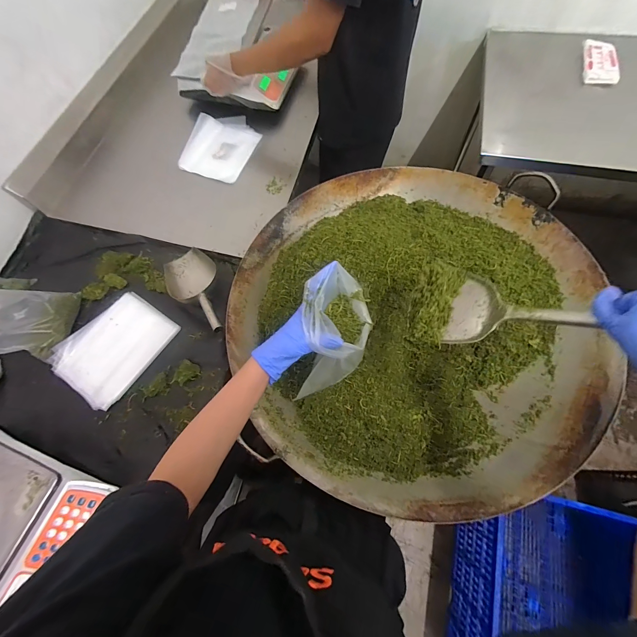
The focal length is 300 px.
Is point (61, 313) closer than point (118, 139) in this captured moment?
Yes

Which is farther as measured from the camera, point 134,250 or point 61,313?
point 134,250

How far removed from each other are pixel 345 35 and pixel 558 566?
1.85m

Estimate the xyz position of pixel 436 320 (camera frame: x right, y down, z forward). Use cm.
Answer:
(18.0, 0.2, 45.8)

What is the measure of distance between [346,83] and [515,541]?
68.79 inches

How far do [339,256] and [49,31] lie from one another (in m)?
1.12

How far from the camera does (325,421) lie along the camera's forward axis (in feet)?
2.09

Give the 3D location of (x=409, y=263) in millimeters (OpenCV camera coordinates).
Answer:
(218, -133, 718)

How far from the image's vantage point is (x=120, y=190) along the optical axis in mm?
884

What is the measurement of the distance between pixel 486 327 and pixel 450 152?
150.4cm

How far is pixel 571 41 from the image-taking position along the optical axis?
104.5 centimetres

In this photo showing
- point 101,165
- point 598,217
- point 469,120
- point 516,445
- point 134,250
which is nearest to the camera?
point 516,445

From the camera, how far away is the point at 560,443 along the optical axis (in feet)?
1.77

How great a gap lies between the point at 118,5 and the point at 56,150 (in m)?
0.65

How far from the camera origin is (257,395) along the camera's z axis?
42.4 centimetres

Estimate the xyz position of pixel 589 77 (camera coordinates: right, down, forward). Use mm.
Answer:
(889, -791, 985)

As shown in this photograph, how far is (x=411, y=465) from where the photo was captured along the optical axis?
601 millimetres

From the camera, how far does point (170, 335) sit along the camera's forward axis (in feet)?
2.32

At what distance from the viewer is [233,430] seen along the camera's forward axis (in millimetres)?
407

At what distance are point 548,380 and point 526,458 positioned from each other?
184 millimetres

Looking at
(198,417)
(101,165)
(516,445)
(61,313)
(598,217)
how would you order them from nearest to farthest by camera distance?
(198,417)
(516,445)
(61,313)
(101,165)
(598,217)

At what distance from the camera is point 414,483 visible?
0.57 m

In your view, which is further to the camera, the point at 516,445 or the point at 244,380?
the point at 516,445
